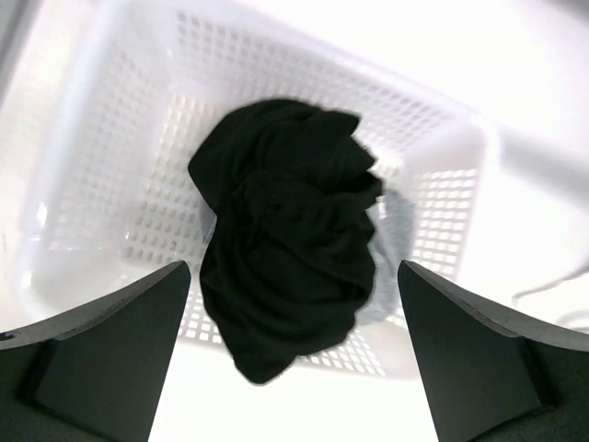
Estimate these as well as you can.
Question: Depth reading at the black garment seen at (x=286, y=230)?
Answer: 22.9 cm.

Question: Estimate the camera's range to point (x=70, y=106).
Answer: 25.3 cm.

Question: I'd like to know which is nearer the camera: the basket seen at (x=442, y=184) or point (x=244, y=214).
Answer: Point (x=244, y=214).

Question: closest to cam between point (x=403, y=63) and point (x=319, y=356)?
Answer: Point (x=319, y=356).

